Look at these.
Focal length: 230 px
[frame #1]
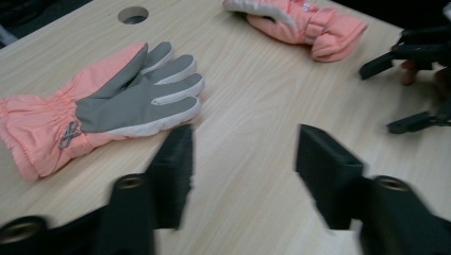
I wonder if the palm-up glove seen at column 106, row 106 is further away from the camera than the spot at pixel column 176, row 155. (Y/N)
Y
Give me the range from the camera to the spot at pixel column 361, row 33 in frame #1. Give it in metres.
0.314
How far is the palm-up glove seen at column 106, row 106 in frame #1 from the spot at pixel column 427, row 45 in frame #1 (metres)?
0.369
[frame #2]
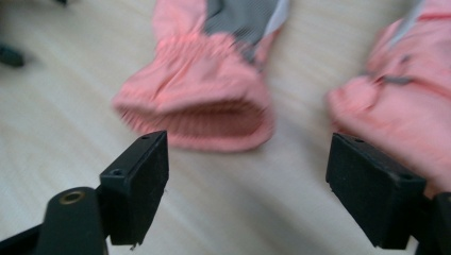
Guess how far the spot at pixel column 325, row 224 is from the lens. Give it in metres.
0.139
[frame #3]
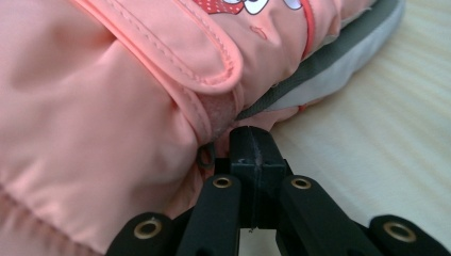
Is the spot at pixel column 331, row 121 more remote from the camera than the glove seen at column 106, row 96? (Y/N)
Y
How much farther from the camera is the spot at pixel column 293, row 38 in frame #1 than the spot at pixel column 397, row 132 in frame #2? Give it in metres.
0.221
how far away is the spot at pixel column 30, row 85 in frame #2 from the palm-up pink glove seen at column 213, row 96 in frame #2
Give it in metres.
0.179
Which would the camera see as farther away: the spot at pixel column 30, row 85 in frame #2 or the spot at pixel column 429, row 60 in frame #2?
spot at pixel column 30, row 85 in frame #2
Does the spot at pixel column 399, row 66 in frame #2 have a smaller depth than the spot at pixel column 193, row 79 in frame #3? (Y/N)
N
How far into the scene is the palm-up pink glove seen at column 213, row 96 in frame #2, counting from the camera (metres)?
0.123
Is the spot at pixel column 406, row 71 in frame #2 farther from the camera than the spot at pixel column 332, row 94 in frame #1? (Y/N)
N
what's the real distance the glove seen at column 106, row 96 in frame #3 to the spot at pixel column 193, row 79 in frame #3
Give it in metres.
0.027
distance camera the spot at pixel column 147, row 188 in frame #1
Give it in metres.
0.066
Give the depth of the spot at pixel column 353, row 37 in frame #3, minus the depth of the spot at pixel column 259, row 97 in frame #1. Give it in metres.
-0.182
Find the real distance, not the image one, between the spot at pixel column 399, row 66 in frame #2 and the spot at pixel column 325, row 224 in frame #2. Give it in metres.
0.103
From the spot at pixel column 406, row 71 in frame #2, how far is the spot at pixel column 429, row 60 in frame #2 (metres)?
0.016
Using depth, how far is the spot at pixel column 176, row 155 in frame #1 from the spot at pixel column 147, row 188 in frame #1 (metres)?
0.015
